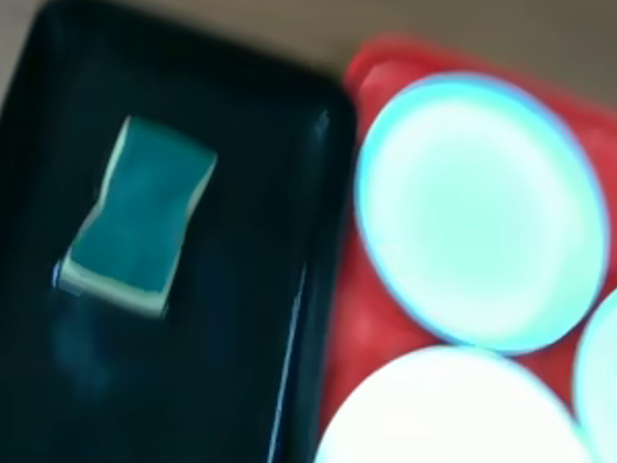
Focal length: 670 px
[request] If a camera held a short fixed distance away must tile images to capture a whole object, which of the black tray @ (134, 416) or the green sponge would need more tiles?
[1] the green sponge [2] the black tray
[reply] 2
[request] To slide the green sponge toward the centre of the photo, which side of it should I push, left or right?
[1] right [2] left
[reply] 2
